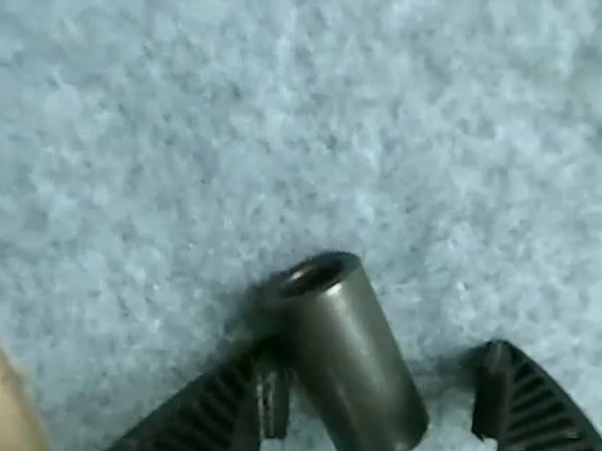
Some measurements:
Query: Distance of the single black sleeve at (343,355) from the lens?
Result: That's 100 mm.
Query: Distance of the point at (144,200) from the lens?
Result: That's 110 mm.
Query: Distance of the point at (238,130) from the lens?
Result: That's 105 mm.
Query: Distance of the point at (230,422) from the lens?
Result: That's 97 mm.
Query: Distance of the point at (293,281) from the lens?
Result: That's 110 mm.
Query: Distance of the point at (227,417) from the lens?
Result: That's 98 mm.
